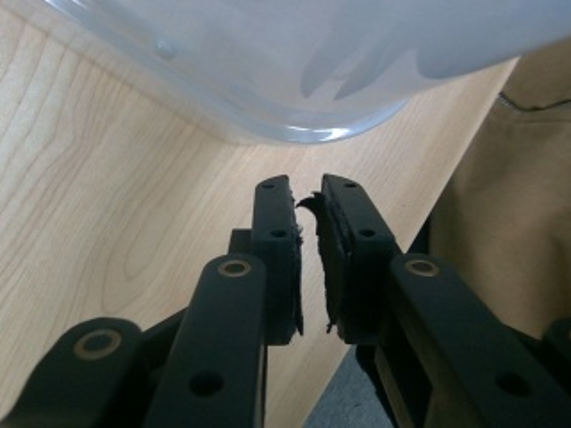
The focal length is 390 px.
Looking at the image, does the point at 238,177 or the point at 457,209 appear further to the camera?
the point at 457,209

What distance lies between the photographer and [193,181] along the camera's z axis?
0.643 ft

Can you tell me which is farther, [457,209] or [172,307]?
[457,209]

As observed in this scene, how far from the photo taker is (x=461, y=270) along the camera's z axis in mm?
279

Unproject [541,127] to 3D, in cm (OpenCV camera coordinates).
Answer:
(15.7, -5.3, 24.0)

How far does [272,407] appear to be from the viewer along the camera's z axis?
218 millimetres

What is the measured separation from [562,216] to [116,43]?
0.266 m

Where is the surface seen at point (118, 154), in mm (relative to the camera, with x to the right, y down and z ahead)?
(-81, -29, 187)

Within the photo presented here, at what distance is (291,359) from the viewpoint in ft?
0.719

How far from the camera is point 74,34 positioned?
0.577ft

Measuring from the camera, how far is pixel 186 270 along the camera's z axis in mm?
200

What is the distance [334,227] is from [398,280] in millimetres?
28

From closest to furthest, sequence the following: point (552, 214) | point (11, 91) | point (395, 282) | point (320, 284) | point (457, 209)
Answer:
point (395, 282), point (11, 91), point (320, 284), point (552, 214), point (457, 209)

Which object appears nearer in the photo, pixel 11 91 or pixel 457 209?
pixel 11 91

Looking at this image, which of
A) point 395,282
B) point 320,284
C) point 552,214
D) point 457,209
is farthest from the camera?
point 457,209

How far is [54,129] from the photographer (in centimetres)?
17.9

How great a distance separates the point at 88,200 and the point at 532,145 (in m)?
0.257

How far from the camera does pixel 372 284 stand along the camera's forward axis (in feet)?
0.280

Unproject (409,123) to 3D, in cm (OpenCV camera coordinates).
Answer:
(7.0, -5.1, 22.0)

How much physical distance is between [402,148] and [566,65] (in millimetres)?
140

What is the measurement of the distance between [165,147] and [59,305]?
0.310 ft

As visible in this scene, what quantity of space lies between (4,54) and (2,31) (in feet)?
0.033

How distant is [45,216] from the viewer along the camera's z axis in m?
0.183
